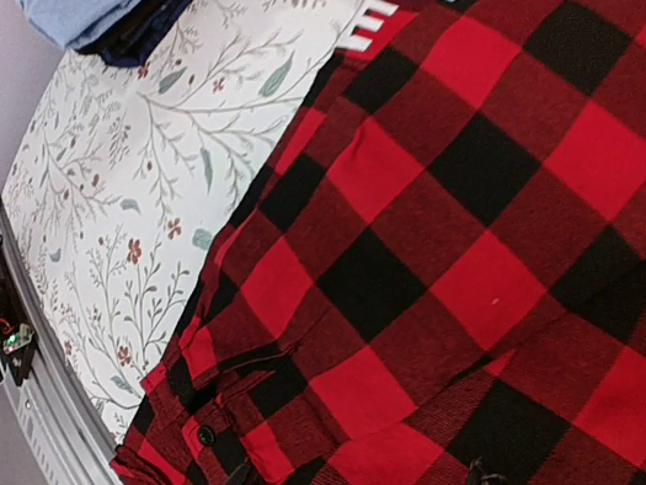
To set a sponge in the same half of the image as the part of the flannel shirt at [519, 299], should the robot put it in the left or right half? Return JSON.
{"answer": "right"}
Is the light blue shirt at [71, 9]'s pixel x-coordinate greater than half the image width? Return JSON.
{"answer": "no"}
